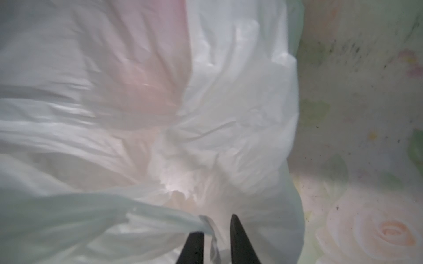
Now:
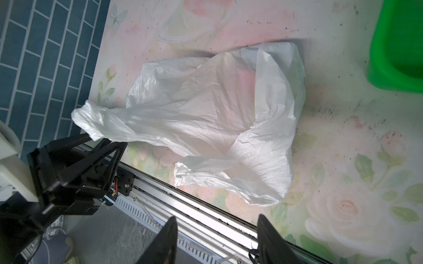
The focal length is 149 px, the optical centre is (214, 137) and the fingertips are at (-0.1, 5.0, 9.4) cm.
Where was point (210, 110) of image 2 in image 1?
[69, 67]
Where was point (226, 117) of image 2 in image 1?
[122, 81]
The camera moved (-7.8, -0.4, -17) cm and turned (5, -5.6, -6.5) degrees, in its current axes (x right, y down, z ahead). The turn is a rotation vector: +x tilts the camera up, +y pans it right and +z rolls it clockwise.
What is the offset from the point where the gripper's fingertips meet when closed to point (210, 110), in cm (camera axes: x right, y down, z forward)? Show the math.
Same point in image 1: (69, 67)
Lens distortion: small
Without the rotation = (69, 67) rotated by (-5, 5.6, 6.5) degrees = (106, 74)
Shift in x = 106 - 210 = -104 px
Pixels from centre = 106 - 214 = -108 px
Depth = (focal length * move right - pixels from centre * move ahead) / shift = (149 * (-7.8) - (-108) * (-17)) / (-104) = (-1162.2 - 1836) / (-104) = -2998.2 / (-104) = 28.8 cm
Right of the camera: about -0.8 cm
Down from the camera: about -4.7 cm
From the fingertips = (right, down, depth) - fingertips = (-0.8, -4.7, 28.8) - (-0.1, 5.0, 9.4) = (-0.7, -9.7, 19.4) cm
Between the fingers? no
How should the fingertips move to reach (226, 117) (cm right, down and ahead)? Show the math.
Same point in image 1: (122, 81)
Lens distortion: small
Without the rotation = (122, 81) rotated by (-5, 5.6, 6.5) degrees = (149, 89)
Shift in x = 149 - 226 = -77 px
Pixels from centre = 149 - 214 = -65 px
Depth = (focal length * move right - pixels from centre * move ahead) / shift = (149 * (-7.8) - (-65) * (-17)) / (-77) = (-1162.2 - 1105) / (-77) = -2267.2 / (-77) = 29.4 cm
Right of the camera: about 2.3 cm
Down from the camera: about -3.7 cm
From the fingertips = (right, down, depth) - fingertips = (2.3, -3.7, 29.4) - (-0.1, 5.0, 9.4) = (2.4, -8.7, 20.0) cm
Between the fingers? no
